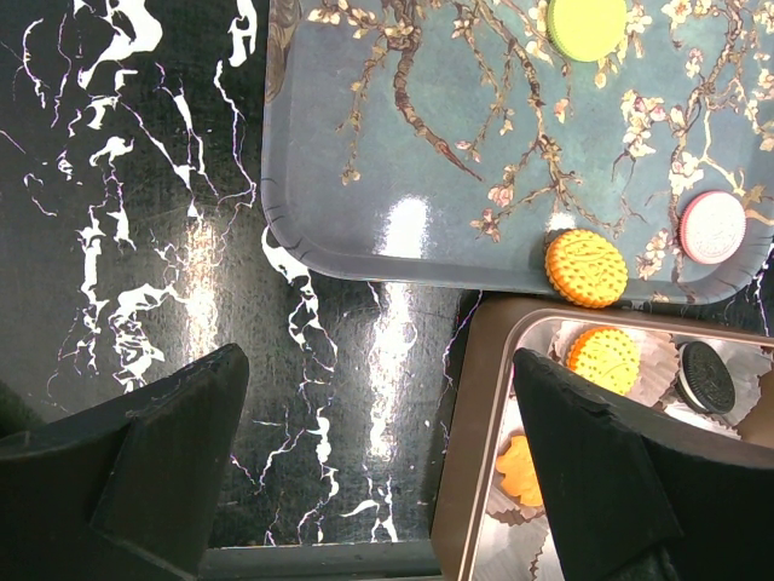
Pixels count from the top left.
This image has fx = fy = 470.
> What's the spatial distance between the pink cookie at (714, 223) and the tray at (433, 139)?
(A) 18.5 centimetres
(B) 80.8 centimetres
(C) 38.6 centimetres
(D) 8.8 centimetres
A
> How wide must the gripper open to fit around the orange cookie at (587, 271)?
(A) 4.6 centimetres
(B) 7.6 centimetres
A
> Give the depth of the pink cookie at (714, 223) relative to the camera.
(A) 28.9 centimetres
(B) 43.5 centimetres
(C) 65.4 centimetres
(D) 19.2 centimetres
A
